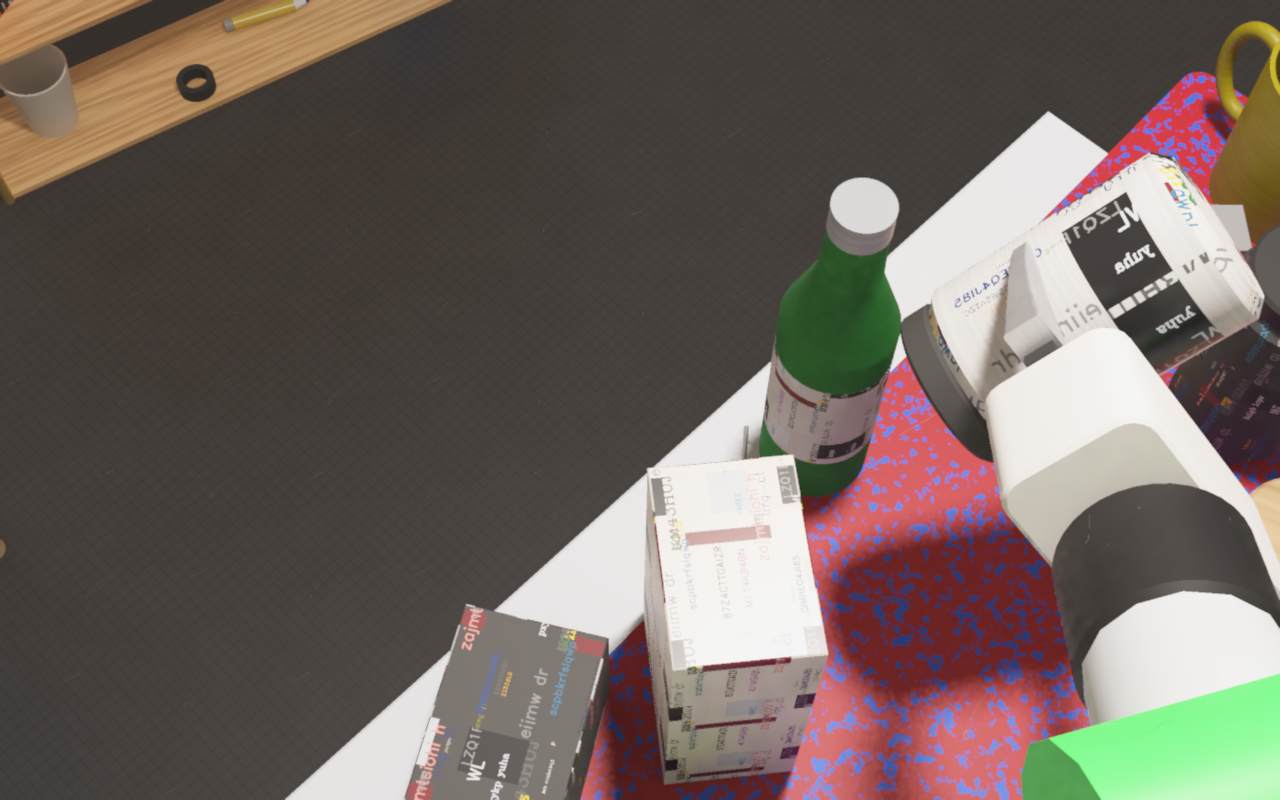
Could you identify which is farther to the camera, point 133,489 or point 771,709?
point 133,489

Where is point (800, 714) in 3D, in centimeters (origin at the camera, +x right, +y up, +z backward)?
(7.4, -14.4, -76.3)

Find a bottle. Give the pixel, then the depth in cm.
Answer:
(835,345), 78.8 cm

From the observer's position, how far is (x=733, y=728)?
770 millimetres

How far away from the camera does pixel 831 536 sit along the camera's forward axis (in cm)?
90.6

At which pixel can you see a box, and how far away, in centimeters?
[730, 617], 70.4 centimeters

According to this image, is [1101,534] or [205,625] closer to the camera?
[1101,534]

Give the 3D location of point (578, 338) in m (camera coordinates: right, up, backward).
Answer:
(-0.075, 0.075, -2.037)

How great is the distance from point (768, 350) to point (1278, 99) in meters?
1.13

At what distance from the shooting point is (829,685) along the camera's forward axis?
865mm

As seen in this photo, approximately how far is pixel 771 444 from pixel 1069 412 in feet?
1.15

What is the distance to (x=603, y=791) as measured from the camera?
83.7cm

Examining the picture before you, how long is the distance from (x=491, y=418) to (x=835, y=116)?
0.63 meters

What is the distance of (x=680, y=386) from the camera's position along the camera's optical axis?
200.5 cm

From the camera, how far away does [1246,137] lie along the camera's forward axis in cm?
96.3

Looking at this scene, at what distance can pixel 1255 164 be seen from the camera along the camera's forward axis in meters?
0.96

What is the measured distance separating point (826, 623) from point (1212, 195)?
37.5 centimetres

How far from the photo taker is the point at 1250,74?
7.385 feet

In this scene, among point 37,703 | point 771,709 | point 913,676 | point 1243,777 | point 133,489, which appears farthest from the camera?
point 133,489
